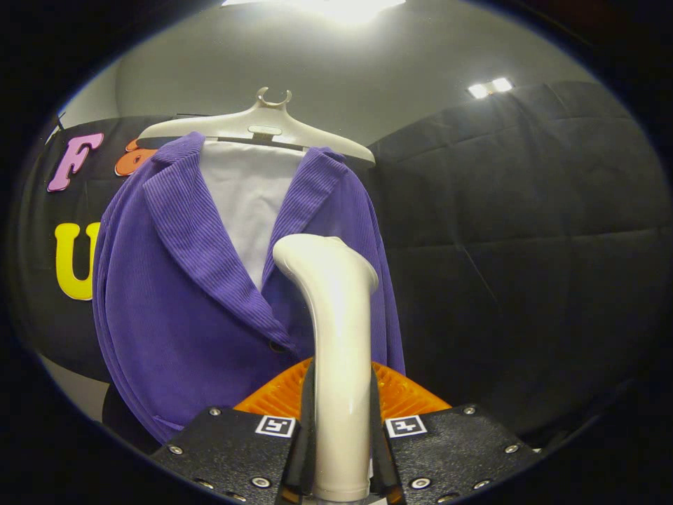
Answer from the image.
From this vantage point, how far off is the spot at (x=395, y=160)?
Answer: 875 mm
how far behind the spot at (x=178, y=366), depth-wise, is the spot at (x=419, y=343)?
Answer: 494 mm
Please estimate how far the spot at (x=478, y=245) lies from the spot at (x=324, y=185).
Answer: 493 mm
How far does the spot at (x=204, y=328) lie from the point of view of this shot?
Answer: 181 mm
How far is the spot at (x=419, y=343) away from the spot at (x=345, y=414)?
Answer: 673 mm
Calculate the distance from the spot at (x=204, y=328) to the spot at (x=395, y=160).
Answer: 947 mm
Which would the camera see as farther away: the spot at (x=478, y=245) or the spot at (x=345, y=414)?
Answer: the spot at (x=478, y=245)
Where along the depth axis is the spot at (x=324, y=185), counting from the camera?
Answer: 267 mm
